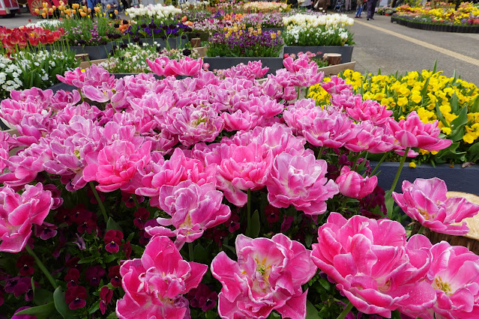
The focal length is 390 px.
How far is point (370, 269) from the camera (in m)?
0.472
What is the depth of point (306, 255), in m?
0.492
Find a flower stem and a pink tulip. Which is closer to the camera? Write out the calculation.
Flower stem: at (399, 169), depth ~ 63.2 cm
Pink tulip: at (190, 211), depth ~ 49.8 cm
Comparison: 49.8 < 63.2
Closer to the camera: pink tulip
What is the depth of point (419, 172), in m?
0.945
